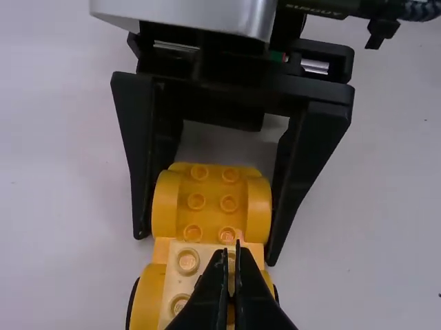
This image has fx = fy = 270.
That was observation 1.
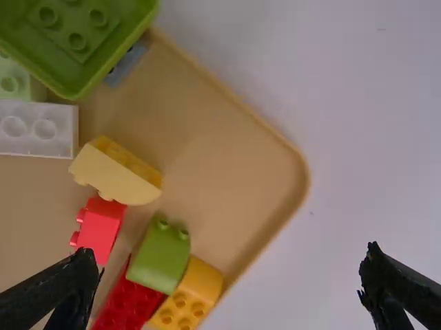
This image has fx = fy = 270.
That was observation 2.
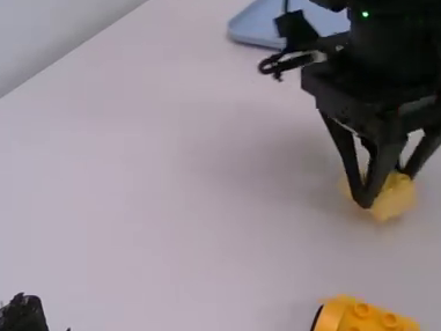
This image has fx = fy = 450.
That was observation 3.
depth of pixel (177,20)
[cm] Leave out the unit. 62.9
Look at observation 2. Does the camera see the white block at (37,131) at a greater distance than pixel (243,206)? no
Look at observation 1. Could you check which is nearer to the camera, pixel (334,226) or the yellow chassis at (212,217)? yellow chassis at (212,217)
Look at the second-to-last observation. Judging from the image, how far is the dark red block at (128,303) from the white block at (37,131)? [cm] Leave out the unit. 12.8
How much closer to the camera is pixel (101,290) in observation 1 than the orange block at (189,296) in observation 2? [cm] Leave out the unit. 6.8
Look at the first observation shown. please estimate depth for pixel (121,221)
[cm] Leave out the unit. 14.3
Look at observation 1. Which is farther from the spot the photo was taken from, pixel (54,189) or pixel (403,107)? pixel (403,107)
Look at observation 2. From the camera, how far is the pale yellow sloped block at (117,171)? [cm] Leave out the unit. 15.3
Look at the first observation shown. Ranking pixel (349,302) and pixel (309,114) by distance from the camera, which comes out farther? pixel (349,302)
